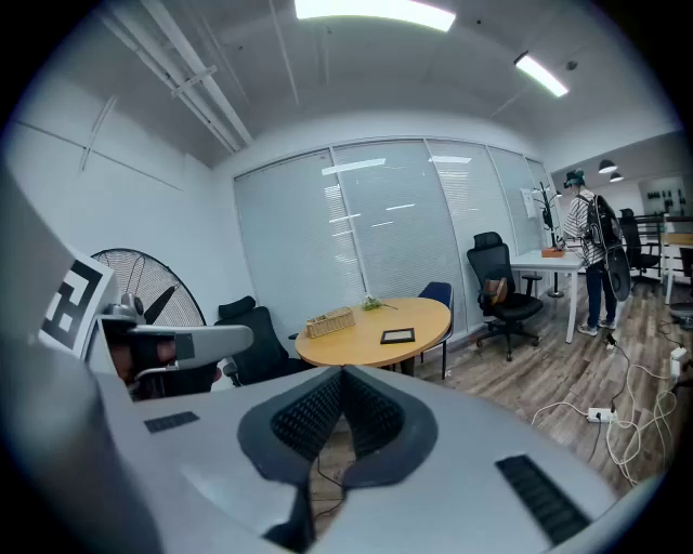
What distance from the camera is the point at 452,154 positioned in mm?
1433

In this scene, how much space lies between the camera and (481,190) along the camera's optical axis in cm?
149.7

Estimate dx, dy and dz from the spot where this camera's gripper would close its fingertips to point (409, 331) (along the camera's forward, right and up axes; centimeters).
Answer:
(60.3, 29.5, -17.6)

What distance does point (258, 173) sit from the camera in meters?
1.332

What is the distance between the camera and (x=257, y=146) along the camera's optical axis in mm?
1288

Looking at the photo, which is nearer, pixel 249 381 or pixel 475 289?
pixel 249 381

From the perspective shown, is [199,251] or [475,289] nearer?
[199,251]

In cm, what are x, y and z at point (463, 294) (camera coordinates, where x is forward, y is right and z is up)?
(159.6, 130.2, -14.1)

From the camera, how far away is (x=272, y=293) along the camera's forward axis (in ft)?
4.777

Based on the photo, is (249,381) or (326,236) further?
(326,236)

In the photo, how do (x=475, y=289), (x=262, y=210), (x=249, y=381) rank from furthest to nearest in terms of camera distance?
(x=475, y=289)
(x=262, y=210)
(x=249, y=381)

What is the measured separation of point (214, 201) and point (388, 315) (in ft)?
6.378

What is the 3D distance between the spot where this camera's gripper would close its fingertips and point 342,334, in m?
0.814

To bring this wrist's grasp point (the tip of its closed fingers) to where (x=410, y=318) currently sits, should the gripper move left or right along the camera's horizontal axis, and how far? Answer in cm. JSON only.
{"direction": "right", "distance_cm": 36.4}

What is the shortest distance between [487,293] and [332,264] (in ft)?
4.679

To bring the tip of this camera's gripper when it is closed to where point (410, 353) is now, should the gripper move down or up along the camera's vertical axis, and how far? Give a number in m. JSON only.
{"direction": "down", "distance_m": 0.218}

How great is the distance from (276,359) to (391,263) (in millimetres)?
1349

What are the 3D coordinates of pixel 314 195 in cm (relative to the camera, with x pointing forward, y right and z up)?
(139.9, -30.7, 81.2)

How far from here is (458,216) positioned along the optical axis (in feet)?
4.946

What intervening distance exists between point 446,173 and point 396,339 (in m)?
1.879

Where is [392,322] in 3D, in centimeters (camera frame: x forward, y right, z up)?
(88.8, 25.4, -23.0)

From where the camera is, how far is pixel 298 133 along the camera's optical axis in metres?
1.307

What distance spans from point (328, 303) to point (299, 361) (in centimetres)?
58.9

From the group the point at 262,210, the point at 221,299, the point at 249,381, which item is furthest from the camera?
the point at 262,210

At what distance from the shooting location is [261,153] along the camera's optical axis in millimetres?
1300

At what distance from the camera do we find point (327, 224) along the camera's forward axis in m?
1.434

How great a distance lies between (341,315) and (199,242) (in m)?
1.334
